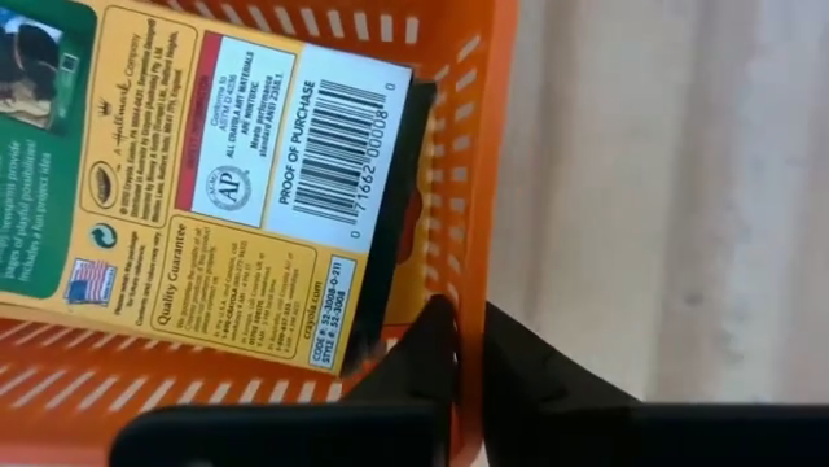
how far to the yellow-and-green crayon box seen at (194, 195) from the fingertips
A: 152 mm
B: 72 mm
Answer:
B
